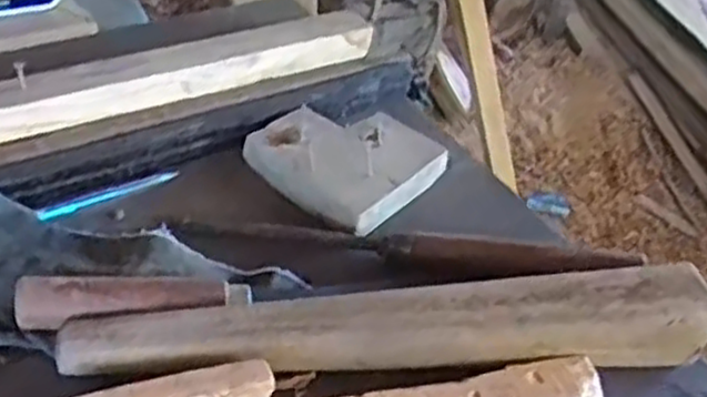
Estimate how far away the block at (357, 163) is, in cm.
59.5
